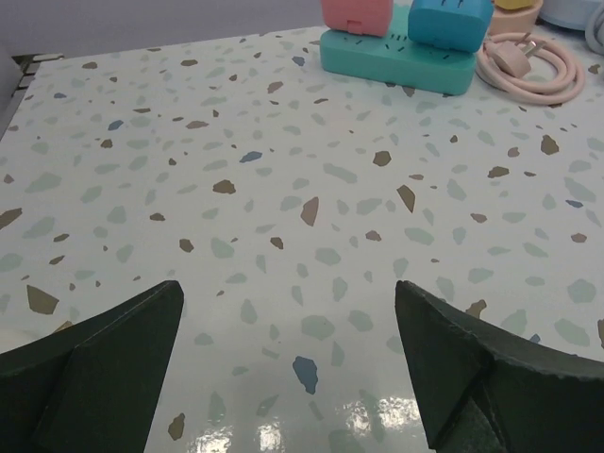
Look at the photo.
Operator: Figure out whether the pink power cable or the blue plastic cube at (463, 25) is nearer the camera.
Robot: The blue plastic cube.
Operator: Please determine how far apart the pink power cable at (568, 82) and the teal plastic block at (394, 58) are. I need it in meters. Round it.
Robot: 0.17 m.
